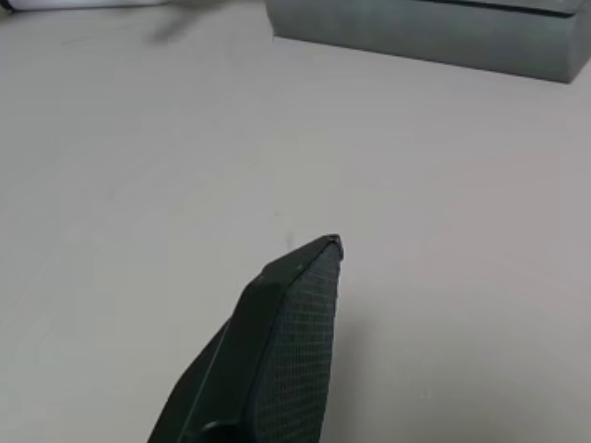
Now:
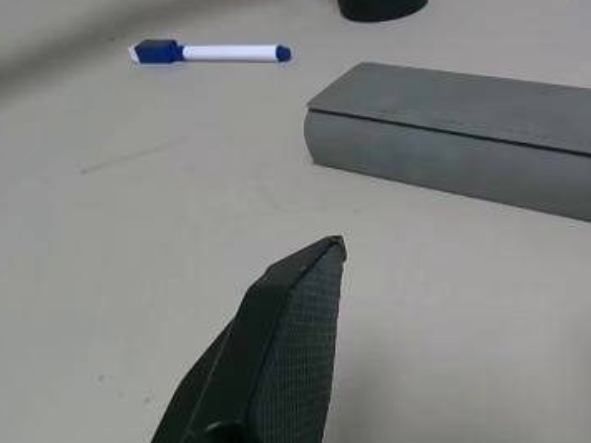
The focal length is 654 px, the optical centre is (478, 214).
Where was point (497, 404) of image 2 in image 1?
[411, 198]
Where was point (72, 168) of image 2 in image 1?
[51, 40]
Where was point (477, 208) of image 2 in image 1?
[416, 66]
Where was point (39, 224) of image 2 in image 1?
[19, 80]
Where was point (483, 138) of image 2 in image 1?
[422, 0]
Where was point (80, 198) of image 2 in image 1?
[58, 61]
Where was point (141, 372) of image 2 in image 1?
[107, 181]
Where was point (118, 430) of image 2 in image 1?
[84, 220]
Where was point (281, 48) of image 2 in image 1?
out of view
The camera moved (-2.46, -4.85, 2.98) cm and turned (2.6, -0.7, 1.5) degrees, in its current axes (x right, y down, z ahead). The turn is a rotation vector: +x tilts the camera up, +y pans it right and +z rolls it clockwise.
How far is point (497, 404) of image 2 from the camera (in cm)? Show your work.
In image 1: (411, 198)
Lens distortion: small
Without the rotation = (411, 198) rotated by (-2.6, 0.7, -1.5) degrees = (419, 229)
Disparity in y = 229 − 404 = -175 px
Pixels from centre = 229 − 214 = 15 px
Depth = (focal length × move down − pixels from centre × move ahead) / disparity = (654 × (-4.85) − 15 × 2.98) / (-175) = (-3171.9 − 44.7) / (-175) = -3216.6 / (-175) = 18.4 cm
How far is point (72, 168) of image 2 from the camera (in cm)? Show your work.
In image 1: (51, 40)
Lens distortion: too large to triangulate
Estimated depth ≈ 31.8 cm
